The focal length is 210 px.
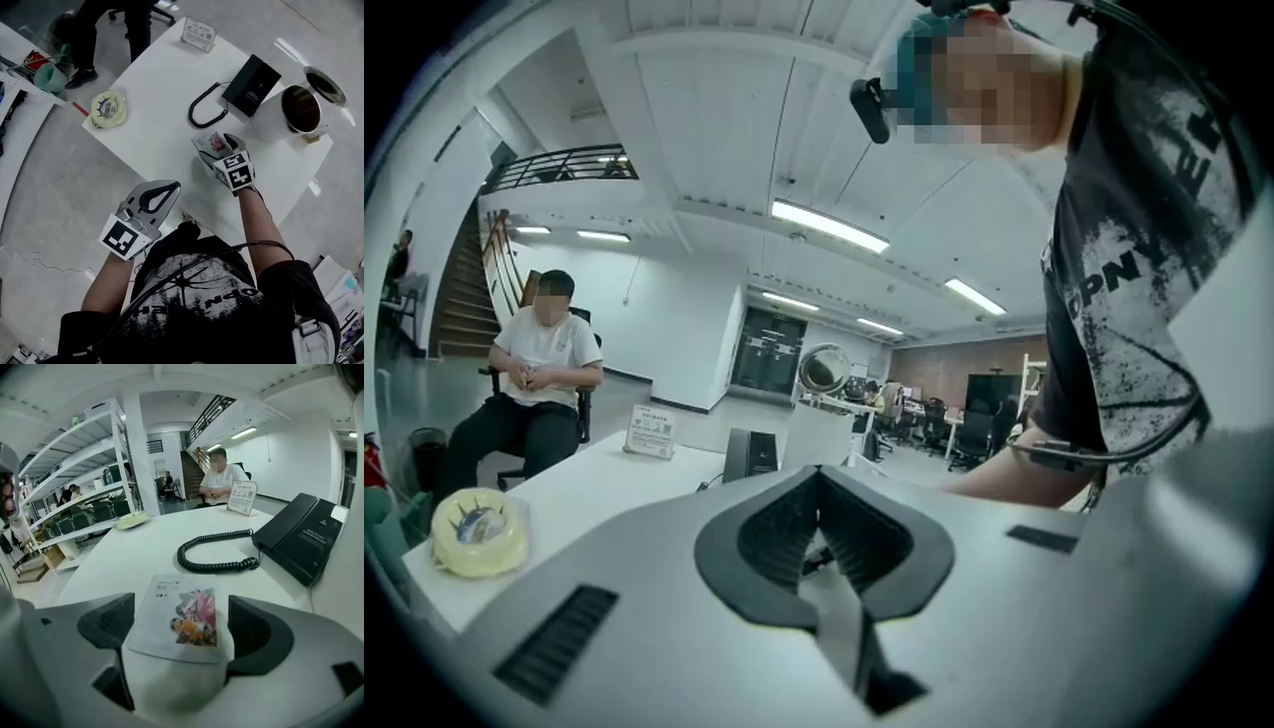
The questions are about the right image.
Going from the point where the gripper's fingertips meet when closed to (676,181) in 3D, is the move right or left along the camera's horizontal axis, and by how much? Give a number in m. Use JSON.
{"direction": "left", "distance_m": 1.655}

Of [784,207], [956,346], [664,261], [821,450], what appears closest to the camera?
[821,450]

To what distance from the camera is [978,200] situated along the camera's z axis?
1409 millimetres

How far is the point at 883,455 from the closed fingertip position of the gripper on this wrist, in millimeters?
3645

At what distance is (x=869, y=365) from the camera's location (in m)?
4.921

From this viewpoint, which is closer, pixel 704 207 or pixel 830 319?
pixel 704 207

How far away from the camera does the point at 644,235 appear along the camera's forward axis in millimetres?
2940

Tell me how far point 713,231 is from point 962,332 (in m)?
5.141

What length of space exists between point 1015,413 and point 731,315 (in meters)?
5.130

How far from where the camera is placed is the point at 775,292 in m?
4.389

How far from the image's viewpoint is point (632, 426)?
16.31 inches

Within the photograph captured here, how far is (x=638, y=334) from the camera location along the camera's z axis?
301.5 centimetres

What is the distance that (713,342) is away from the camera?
3.402m

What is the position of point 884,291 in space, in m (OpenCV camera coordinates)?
(1.227, -1.298, 3.714)

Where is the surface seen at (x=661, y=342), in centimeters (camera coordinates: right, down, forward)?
(-262.1, -33.2, 314.2)

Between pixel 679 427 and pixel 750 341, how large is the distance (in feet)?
8.394

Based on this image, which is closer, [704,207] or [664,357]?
[704,207]

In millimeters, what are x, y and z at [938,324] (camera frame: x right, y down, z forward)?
(2665, -811, 4317)

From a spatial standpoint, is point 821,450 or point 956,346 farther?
point 956,346

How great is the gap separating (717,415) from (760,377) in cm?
144.9

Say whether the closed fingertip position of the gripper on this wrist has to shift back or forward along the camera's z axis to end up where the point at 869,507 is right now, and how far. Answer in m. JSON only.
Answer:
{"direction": "back", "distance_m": 0.035}

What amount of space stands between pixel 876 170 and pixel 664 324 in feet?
12.029

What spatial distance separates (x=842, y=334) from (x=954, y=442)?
10.510 ft

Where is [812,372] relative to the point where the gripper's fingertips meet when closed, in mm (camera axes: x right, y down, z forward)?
(-20, -29, 396)

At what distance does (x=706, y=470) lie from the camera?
0.452 metres

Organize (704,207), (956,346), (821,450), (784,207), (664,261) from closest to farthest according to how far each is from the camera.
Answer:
(821,450), (784,207), (704,207), (664,261), (956,346)

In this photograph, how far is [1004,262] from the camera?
2.027 m
